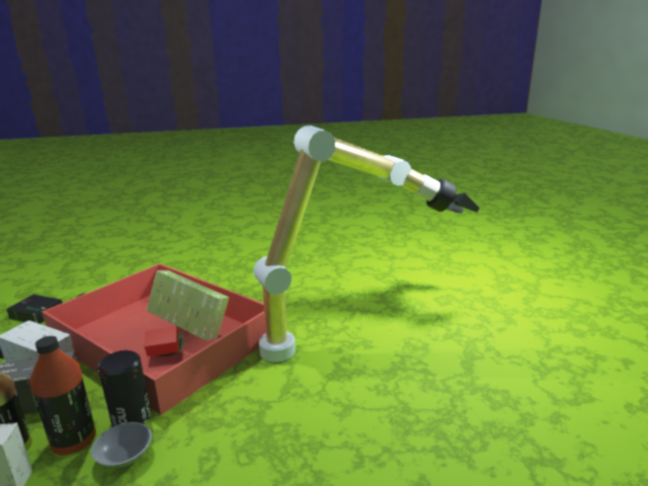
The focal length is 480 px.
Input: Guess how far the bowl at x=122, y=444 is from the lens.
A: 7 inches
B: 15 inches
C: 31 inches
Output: C
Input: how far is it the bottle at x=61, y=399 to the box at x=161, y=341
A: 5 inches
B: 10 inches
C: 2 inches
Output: B
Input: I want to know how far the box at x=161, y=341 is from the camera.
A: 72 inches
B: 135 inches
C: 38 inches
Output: C
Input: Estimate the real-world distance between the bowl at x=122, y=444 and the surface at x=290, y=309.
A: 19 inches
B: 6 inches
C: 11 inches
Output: A
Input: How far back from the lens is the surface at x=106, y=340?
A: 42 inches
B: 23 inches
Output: A
